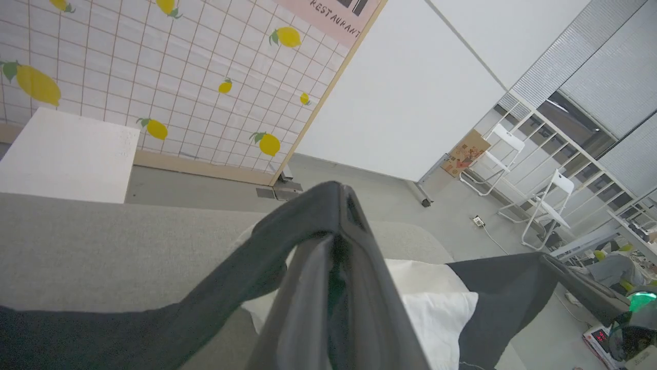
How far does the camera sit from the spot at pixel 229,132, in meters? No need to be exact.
0.82
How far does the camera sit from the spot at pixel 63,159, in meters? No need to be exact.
0.54
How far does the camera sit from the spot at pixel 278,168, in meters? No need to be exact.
1.01
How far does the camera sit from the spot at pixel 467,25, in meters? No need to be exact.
1.01
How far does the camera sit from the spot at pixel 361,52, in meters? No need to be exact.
0.95
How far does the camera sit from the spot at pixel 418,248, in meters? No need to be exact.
0.65
